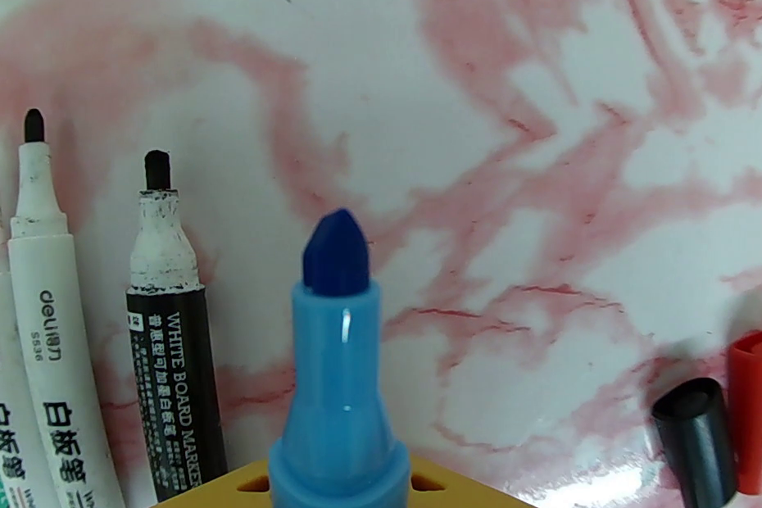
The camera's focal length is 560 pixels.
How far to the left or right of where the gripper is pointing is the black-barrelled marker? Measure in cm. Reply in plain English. The left/right displacement of the black-barrelled marker relative to the tool tip is 2.4 cm to the left.
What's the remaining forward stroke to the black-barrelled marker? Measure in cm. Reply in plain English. The gripper's remaining advance to be level with the black-barrelled marker is 1.0 cm.
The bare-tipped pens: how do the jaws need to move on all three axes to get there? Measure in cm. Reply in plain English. For the jaws to reach the bare-tipped pens, they need to travel 5.2 cm to the left, 2.0 cm up and 1.6 cm forward.
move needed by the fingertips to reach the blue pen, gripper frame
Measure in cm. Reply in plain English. To land the fingertips on the blue pen, translate the gripper 0.4 cm to the right, 4.5 cm up and 2.8 cm back.
